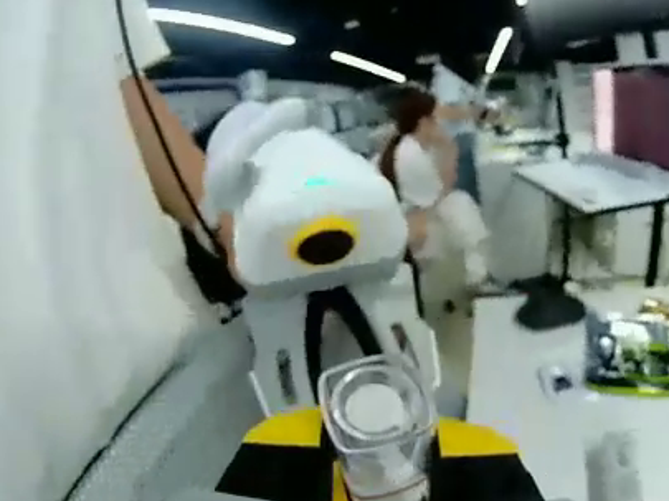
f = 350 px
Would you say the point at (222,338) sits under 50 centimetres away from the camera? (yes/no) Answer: yes
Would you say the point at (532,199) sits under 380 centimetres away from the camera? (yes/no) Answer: yes
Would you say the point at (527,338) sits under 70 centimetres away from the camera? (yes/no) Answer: yes
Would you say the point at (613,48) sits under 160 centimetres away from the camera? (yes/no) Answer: no
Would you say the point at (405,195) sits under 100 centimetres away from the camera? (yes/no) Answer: no
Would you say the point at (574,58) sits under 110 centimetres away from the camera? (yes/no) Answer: no
